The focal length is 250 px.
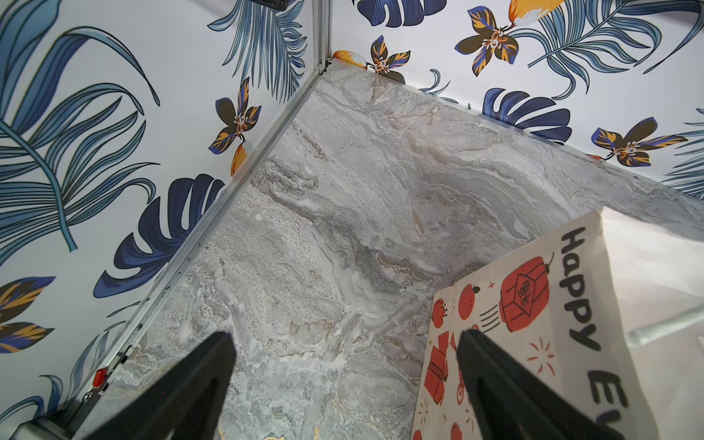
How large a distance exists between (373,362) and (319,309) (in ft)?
0.31

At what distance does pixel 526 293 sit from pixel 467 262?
204 mm

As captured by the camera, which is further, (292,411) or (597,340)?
(292,411)

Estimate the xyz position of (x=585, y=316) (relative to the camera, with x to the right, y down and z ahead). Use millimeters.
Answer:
(138, 60, 142)

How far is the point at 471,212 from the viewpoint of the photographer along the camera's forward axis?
43.4cm

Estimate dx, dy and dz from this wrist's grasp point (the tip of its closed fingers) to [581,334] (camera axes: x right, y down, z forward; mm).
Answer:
(134, 18, 45)

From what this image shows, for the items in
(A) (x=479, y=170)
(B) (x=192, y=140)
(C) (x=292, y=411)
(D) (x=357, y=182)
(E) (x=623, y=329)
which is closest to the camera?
(E) (x=623, y=329)

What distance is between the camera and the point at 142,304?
0.35m

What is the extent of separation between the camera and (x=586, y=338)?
13.8cm

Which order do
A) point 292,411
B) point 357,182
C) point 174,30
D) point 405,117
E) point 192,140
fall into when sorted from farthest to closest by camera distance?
point 405,117
point 357,182
point 192,140
point 292,411
point 174,30

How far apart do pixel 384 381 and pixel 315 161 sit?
338 millimetres

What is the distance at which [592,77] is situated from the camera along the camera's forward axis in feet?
1.43

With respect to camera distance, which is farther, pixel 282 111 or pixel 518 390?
pixel 282 111

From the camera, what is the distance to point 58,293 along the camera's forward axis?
0.26 meters

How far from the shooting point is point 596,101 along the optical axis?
1.500 feet

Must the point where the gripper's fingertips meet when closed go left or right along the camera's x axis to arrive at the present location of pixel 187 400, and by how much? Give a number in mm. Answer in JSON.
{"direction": "left", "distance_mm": 46}

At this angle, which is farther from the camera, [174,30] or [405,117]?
[405,117]

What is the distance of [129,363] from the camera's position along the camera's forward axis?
0.30m

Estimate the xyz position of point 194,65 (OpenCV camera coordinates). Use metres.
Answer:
(-0.190, -0.165, 0.307)

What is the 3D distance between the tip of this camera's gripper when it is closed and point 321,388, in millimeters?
272

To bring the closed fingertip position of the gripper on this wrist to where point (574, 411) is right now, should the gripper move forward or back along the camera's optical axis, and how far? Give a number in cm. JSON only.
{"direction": "back", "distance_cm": 3.7}

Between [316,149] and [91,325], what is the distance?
0.39 m

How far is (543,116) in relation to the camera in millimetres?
514

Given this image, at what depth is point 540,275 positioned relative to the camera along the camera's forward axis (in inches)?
7.47

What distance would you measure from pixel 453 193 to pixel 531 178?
16.8cm

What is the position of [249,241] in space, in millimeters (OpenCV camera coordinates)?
(-150, 51, 380)

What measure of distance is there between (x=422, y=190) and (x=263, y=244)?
286mm
